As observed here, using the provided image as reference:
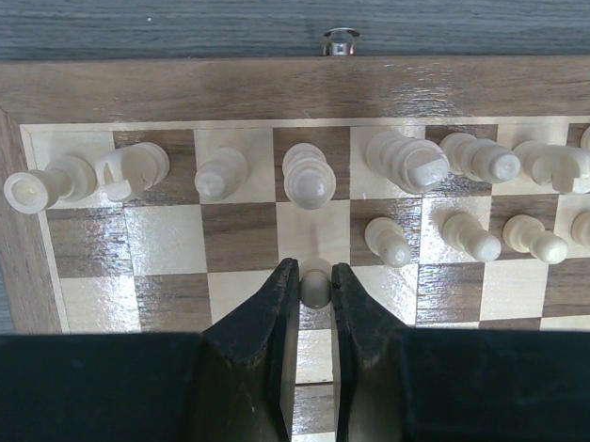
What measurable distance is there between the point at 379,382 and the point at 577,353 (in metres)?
0.020

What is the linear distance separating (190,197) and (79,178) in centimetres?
4.0

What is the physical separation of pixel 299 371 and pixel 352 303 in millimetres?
104

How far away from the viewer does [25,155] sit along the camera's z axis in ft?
0.530

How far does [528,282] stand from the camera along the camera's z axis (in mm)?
180

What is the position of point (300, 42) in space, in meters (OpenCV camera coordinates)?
(0.003, -0.077, 0.175)

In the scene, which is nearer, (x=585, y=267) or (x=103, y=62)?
(x=103, y=62)

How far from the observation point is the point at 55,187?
0.140 metres

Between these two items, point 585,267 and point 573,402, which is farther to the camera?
point 585,267

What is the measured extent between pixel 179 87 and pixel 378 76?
2.99 inches

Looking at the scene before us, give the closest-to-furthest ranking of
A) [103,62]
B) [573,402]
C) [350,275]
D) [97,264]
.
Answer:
[573,402], [350,275], [103,62], [97,264]

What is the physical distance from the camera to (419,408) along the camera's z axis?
0.031 metres

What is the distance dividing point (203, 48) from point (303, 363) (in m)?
0.146

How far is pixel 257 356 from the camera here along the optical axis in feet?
0.199

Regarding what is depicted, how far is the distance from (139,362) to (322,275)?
0.112 m

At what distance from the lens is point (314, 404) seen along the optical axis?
194 mm

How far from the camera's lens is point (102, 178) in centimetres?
12.7

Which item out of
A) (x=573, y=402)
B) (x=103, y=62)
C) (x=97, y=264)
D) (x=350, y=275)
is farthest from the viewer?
(x=97, y=264)

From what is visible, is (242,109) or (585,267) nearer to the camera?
(242,109)

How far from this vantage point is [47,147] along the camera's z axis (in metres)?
0.161

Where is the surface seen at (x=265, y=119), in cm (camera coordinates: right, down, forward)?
(-1.1, -3.9, 16.0)

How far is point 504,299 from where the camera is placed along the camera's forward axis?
18.2 cm

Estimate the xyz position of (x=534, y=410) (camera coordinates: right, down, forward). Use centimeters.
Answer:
(1.8, 1.4, 2.9)
